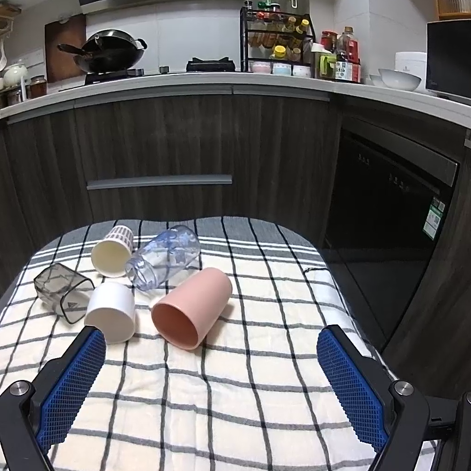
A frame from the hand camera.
Does the white cup at (x=110, y=313) sit sideways between the pink cup at (x=187, y=313) and the image's right edge?
(1) no
(2) yes
1
Sharing only one half of the picture, right or left, which half would mostly leave out the white cup at (x=110, y=313)?
(1) right
(2) left
1
